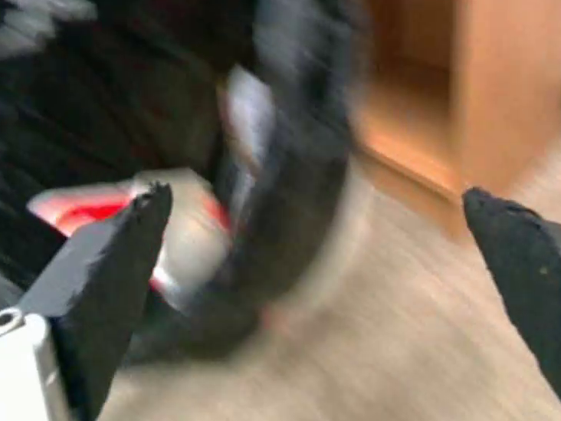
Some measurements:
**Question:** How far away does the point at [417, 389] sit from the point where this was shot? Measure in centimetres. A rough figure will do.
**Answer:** 41 cm

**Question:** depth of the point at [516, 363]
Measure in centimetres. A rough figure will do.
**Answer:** 40 cm

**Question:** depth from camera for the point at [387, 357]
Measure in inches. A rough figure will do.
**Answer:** 17 in

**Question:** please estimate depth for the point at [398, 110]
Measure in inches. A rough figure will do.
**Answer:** 26 in

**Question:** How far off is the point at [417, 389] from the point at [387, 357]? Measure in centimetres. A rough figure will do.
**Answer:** 4 cm

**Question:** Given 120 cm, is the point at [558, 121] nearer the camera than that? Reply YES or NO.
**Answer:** YES

